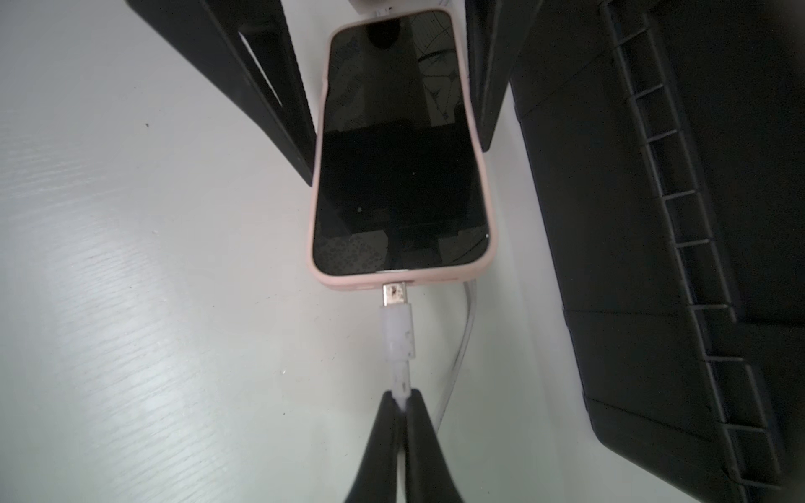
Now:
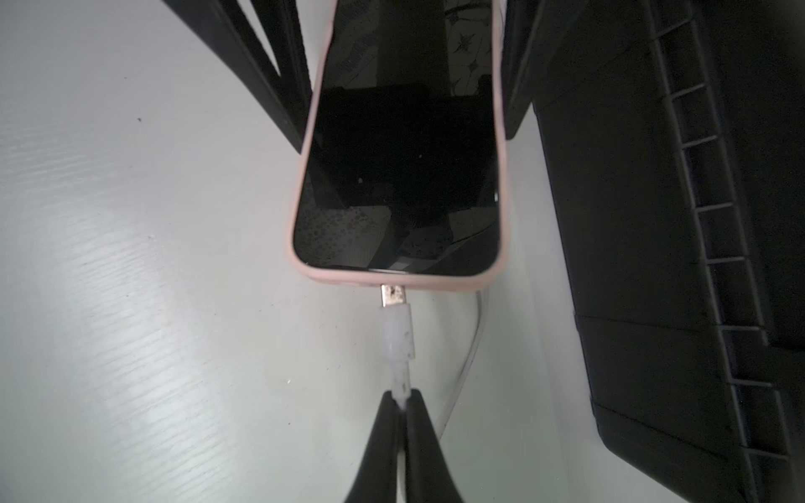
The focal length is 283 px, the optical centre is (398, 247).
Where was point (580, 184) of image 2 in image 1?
[561, 183]
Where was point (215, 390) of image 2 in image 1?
[212, 380]
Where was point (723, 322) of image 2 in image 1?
[695, 302]
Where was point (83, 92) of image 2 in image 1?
[95, 99]
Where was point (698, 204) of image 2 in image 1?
[665, 192]
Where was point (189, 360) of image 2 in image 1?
[188, 350]
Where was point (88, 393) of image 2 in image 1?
[89, 381]
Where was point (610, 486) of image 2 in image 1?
[606, 482]
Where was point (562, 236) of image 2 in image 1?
[548, 234]
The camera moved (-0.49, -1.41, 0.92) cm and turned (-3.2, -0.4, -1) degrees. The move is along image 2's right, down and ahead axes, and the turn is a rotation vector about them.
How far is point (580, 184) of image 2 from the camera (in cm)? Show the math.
Same point in image 1: (561, 183)
Lens distortion: small
Without the rotation = (561, 183) rotated by (3.2, 0.4, 1) degrees = (567, 169)
Disparity in y = 169 − 184 = -15 px
Pixels from centre = 169 − 247 = -78 px
Depth = (focal length × move down − pixels from centre × move ahead) / disparity = (283 × (-1.41) − (-78) × 0.92) / (-15) = (-399.03 − (-71.76)) / (-15) = -327.27 / (-15) = 21.8 cm
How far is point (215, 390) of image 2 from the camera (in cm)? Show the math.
Same point in image 1: (212, 380)
Lens distortion: small, but non-square pixels can throw off triangulation
Estimated depth ≈ 15.7 cm
